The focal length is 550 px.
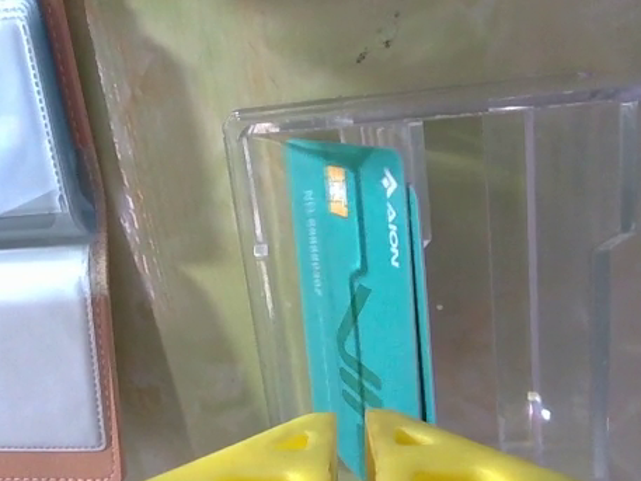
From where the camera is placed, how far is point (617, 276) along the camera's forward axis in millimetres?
145

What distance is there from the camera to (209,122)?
5.95 inches

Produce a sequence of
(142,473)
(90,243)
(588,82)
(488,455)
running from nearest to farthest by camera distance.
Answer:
(488,455)
(588,82)
(90,243)
(142,473)

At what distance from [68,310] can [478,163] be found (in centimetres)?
12.2

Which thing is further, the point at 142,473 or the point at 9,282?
the point at 142,473

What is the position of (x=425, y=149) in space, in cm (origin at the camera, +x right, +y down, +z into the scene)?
(2.8, -2.4, 14.4)

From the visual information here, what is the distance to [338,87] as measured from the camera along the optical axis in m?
0.14

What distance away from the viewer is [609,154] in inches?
5.39

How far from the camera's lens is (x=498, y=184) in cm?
14.3

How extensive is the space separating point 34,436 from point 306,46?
0.14 metres

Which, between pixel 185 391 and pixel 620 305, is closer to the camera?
pixel 620 305

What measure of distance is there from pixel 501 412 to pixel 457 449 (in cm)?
9.6

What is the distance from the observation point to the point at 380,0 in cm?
13.6

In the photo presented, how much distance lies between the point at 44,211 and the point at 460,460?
12.8 centimetres

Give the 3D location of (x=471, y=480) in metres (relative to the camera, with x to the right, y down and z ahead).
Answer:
(0.020, 0.031, 0.071)

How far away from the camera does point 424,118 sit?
14.1 cm

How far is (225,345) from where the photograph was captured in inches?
6.68

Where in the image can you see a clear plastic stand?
[561,278]
